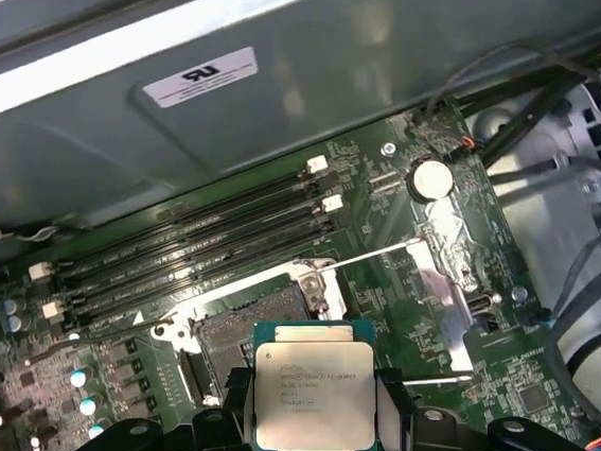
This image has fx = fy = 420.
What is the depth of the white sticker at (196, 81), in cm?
11.6
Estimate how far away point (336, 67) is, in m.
0.139
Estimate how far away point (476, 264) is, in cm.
21.8
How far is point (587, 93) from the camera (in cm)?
21.7
